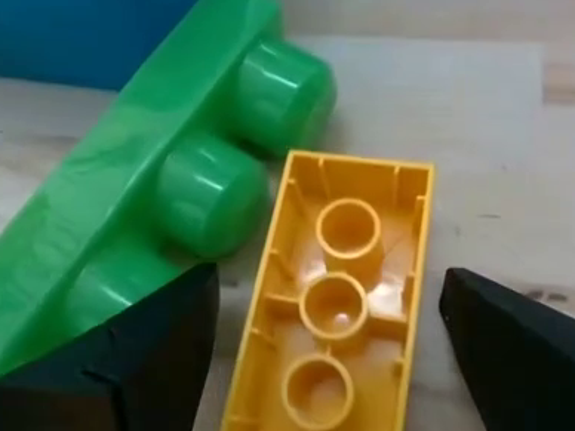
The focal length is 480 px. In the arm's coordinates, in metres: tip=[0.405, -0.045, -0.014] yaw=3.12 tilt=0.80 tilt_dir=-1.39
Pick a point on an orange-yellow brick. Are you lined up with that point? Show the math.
Orange-yellow brick: pixel (325, 307)
Where the gripper would land if it went straight down: (334, 284)
Gap right in the picture ≈ -0.002 m
Gap up in the picture ≈ -0.007 m
Picture right, in the arm's axes = (cos(yaw), sin(yaw)) = (cos(3.12), sin(3.12)) = (-1.000, 0.022)
Picture up, in the arm's axes = (-sin(yaw), cos(yaw)) = (-0.022, -1.000)
Move = gap right × picture right + gap up × picture up = -0.002 × (-1.000, 0.022) + (-0.007) × (-0.022, -1.000) = (0.002, 0.007) m
Target = tip + move = (0.405, -0.045) + (0.002, 0.007) = (0.407, -0.038) m
Distance to move = √(0.002² + 0.007²) = 0.007 m
Lined up (within 0.02 m)? 0.007 < 0.02, so yes
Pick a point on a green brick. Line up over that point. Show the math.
Green brick: pixel (132, 202)
Where the gripper would land if it went straight down: (334, 284)
Gap right in the picture ≈ -0.037 m
Gap up in the picture ≈ 0.012 m
Picture right, in the arm's axes = (cos(yaw), sin(yaw)) = (cos(3.12), sin(3.12)) = (-1.000, 0.022)
Picture up, in the arm's axes = (-sin(yaw), cos(yaw)) = (-0.022, -1.000)
Move = gap right × picture right + gap up × picture up = -0.037 × (-1.000, 0.022) + 0.012 × (-0.022, -1.000) = (0.037, -0.013) m
Target = tip + move = (0.405, -0.045) + (0.037, -0.013) = (0.442, -0.058) m
Distance to move = √(0.037² + (-0.013)²) = 0.039 m
Lined up already (within 0.02 m)? 0.039 ≥ 0.02, so no
